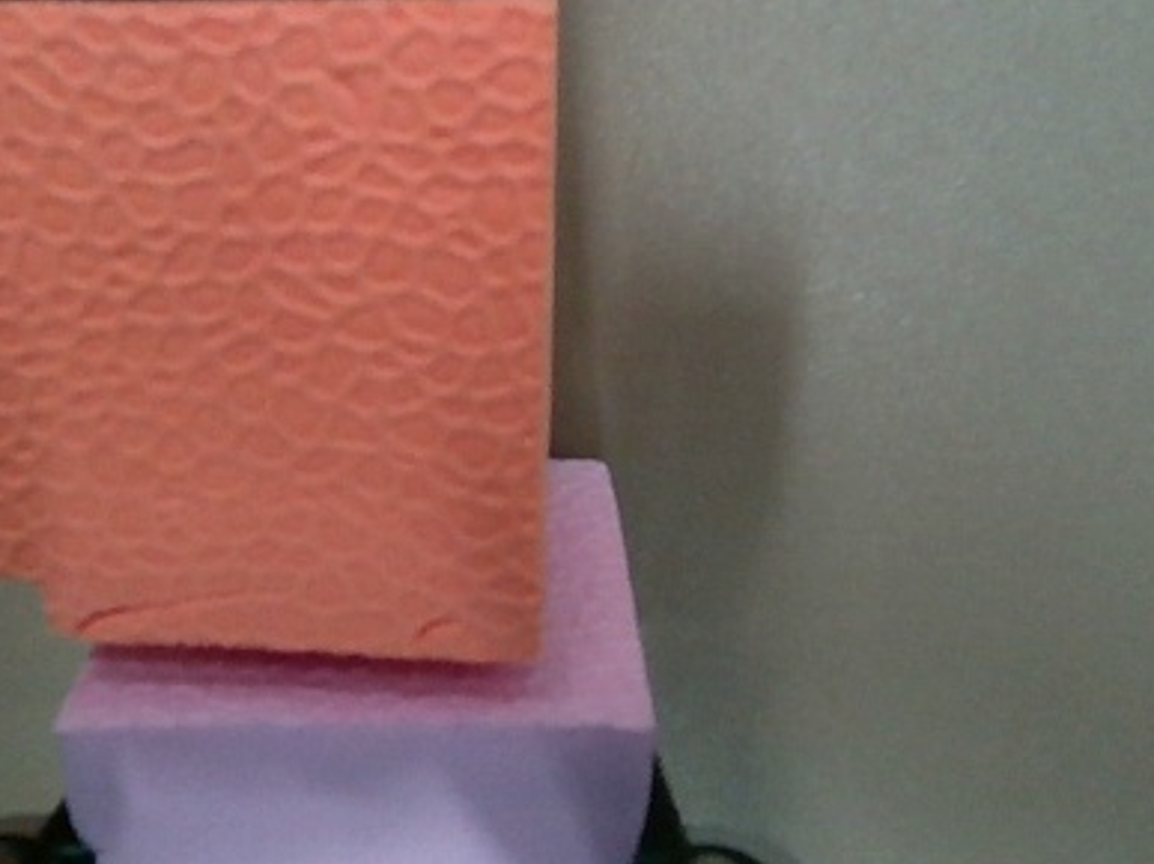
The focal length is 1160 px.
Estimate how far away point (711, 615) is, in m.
0.170
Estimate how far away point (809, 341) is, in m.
0.155
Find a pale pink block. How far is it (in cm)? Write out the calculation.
Pixel: (368, 859)
Opposite edges: (92, 843), (650, 746)
Apparent size = √((650 - 92)² + (843 - 746)²) = 566 px
Physical size ≈ 5.8 cm
Distance from the camera = focal length × physical size / apparent size = 1160 × 5.8 / 566 = 11.9 cm
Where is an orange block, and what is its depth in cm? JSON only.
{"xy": [216, 248], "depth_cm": 9.8}
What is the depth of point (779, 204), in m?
0.150
